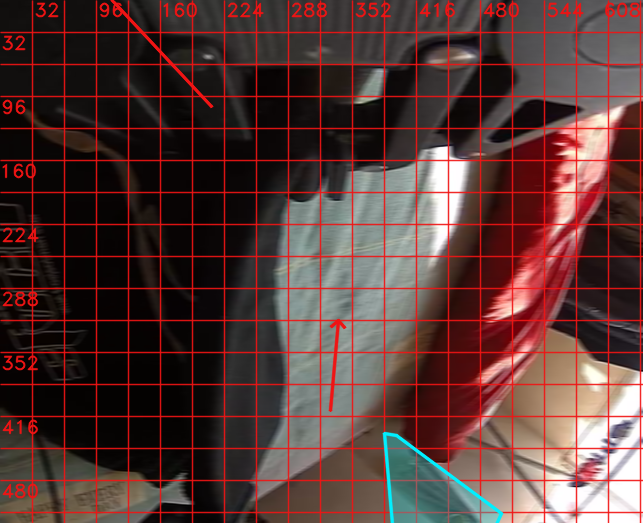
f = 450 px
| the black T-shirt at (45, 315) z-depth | 238 mm |
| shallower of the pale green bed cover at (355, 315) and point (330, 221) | Point (330, 221) |
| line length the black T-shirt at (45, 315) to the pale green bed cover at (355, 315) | 375 mm |
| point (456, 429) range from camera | 835 mm |
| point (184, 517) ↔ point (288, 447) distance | 393 mm |
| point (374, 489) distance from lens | 1735 mm |
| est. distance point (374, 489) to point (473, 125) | 1948 mm |
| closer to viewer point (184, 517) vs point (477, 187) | Point (184, 517) |
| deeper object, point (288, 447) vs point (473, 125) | Point (288, 447) |
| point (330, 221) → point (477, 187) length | 305 mm |
